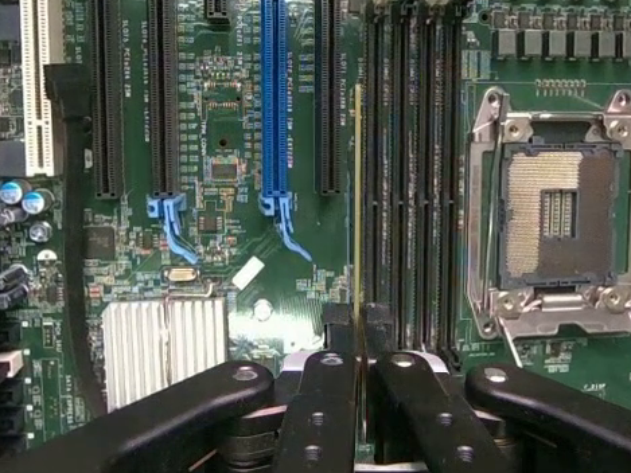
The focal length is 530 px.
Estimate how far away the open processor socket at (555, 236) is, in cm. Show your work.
Physical size ≈ 8.7 cm
Endpoints: (554, 334), (557, 113)
Size in pixels = √((557 − 554)² + (334 − 113)²) = 221 px
Depth = focal length × physical size / size in pixels = 530 × 8.7 / 221 = 20.9 cm
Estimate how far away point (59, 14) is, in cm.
18.7
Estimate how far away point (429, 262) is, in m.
0.21
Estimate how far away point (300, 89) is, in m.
0.20
